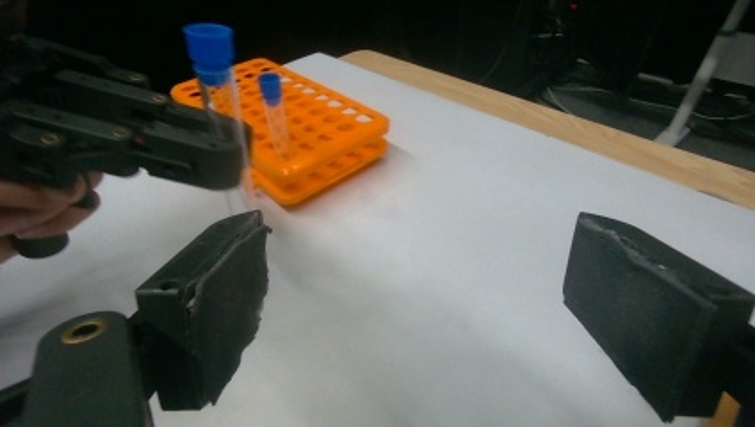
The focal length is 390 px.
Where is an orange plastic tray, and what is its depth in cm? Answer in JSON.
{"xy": [337, 128], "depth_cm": 34.9}
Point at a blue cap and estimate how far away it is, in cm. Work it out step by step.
Location: (209, 38)
Opposite edges: (207, 24), (212, 84)
Apparent size = √((212 − 207)² + (84 − 24)²) = 60 px
Actual size ≈ 2.4 cm
Distance = focal length × actual size ÷ apparent size = 390 × 2.4 ÷ 60 = 15.6 cm
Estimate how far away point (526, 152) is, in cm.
38.7
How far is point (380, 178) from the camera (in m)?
0.37
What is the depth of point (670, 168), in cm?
38.8
